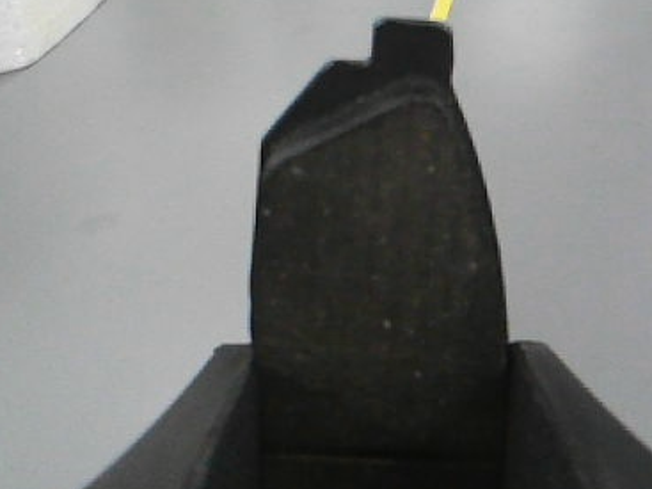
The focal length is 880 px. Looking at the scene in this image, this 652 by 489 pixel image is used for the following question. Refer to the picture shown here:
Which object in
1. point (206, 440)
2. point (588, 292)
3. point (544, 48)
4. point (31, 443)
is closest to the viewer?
point (206, 440)

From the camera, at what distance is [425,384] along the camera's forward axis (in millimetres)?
122

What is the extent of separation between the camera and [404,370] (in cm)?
12.1

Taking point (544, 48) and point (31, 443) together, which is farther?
point (544, 48)

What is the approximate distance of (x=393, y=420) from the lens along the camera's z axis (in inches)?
4.85

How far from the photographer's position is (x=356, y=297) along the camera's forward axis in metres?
0.122

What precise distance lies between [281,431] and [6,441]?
59.04 inches

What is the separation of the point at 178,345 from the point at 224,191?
1.667 ft

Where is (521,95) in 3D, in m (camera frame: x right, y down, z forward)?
(0.527, -0.403, 2.324)

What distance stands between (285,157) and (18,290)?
180.6 cm

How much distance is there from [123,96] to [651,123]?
56.20 inches

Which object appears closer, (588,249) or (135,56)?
(588,249)

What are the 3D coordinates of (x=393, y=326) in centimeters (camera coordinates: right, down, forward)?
(0.9, 1.1, 12.1)

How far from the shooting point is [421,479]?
126 mm

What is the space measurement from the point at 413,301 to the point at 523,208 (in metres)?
1.839

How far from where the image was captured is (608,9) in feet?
8.933

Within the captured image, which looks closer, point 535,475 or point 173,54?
point 535,475

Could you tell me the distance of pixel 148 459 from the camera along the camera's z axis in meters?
0.098

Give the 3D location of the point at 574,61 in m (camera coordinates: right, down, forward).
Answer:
(0.712, -0.524, 2.452)

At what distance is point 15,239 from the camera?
77.56 inches

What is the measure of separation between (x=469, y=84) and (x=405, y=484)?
233.6cm

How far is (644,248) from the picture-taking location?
1.772 metres

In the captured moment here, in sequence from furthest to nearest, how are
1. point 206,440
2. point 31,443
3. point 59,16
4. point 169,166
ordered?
point 59,16, point 169,166, point 31,443, point 206,440
